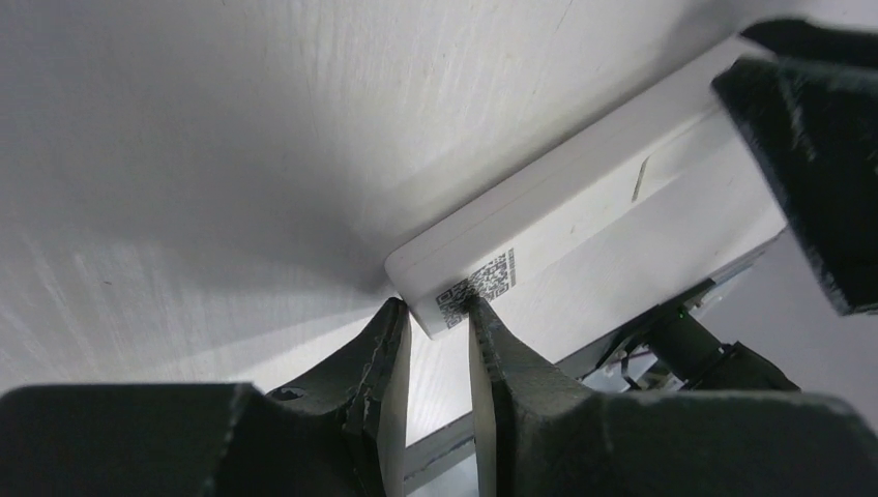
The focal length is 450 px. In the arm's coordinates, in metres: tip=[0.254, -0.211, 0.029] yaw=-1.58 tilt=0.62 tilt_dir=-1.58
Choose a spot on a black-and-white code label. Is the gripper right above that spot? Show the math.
Black-and-white code label: at (481, 283)
Going straight down, the gripper lands at: (441, 308)
Offset right in the picture ≈ 0.012 m
Offset up in the picture ≈ 0.012 m
Picture right, in the arm's axes = (cos(yaw), sin(yaw)) = (cos(-1.58), sin(-1.58)) = (-0.009, -1.000)
Picture up, in the arm's axes = (-sin(yaw), cos(yaw)) = (1.000, -0.009)
Move = offset right × picture right + offset up × picture up = 0.012 × (-0.009, -1.000) + 0.012 × (1.000, -0.009) = (0.012, -0.012) m
New position = tip + move = (0.254, -0.211) + (0.012, -0.012) = (0.266, -0.223) m
Distance to move = √(0.012² + (-0.012)²) = 0.017 m
Lined up (within 0.02 m)? 0.017 < 0.02, so yes
